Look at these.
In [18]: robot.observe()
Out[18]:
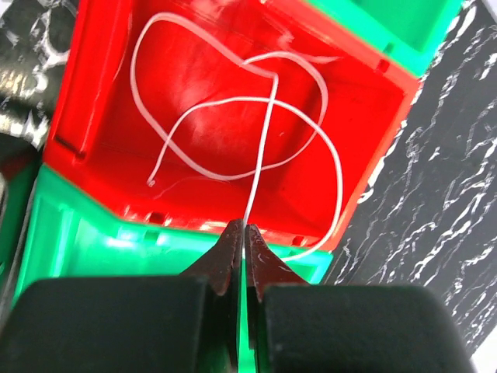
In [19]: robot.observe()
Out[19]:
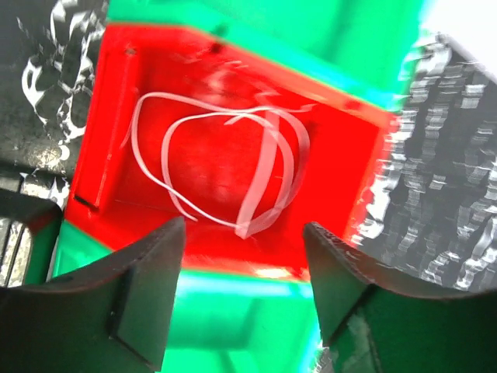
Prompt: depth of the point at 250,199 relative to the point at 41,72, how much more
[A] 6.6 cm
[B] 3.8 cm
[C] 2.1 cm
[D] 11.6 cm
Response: A

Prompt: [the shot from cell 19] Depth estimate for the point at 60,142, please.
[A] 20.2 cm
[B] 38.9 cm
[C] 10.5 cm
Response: A

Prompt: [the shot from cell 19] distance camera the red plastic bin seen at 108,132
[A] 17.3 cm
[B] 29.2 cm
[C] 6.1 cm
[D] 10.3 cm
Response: A

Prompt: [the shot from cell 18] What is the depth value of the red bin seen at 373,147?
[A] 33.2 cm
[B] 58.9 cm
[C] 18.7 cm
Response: C

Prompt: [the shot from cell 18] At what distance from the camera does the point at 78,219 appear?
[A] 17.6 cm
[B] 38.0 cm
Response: A

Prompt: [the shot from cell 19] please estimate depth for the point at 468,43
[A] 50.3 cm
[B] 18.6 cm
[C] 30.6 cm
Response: C

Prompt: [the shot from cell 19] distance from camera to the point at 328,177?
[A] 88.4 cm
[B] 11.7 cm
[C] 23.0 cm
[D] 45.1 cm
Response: C

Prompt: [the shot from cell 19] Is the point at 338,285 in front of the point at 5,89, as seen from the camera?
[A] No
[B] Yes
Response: B

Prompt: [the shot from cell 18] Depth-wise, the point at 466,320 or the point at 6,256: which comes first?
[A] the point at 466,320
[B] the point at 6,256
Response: B

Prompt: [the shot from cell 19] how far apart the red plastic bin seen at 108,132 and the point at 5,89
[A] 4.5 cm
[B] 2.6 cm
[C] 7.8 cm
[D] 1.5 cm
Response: C

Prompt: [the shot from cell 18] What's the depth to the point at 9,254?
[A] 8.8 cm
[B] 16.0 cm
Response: B

